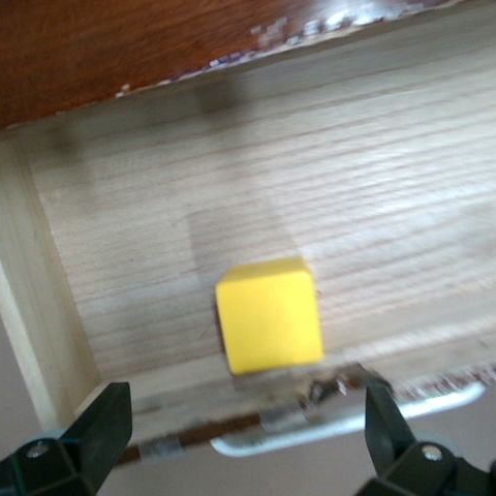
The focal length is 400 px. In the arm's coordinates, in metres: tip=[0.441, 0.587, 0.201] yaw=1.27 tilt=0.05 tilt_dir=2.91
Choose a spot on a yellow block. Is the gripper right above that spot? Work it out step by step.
Yellow block: at (266, 300)
Spot straight below the gripper: (257, 360)
Gap right in the image ≈ 0.006 m
Gap up in the image ≈ 0.031 m
Image right, in the arm's axes = (cos(yaw), sin(yaw)) = (cos(1.27), sin(1.27)) = (0.296, 0.955)
Image up, in the arm's axes = (-sin(yaw), cos(yaw)) = (-0.955, 0.296)
Move = gap right * image right + gap up * image up = 0.006 * (0.296, 0.955) + 0.031 * (-0.955, 0.296) = (-0.028, 0.015) m
Goal = tip + move = (0.441, 0.587) + (-0.028, 0.015) = (0.413, 0.602) m
Distance to move = sqrt((-0.028)^2 + 0.015^2) = 0.032 m
Lined up (within 0.02 m)? 0.032 >= 0.02, so no
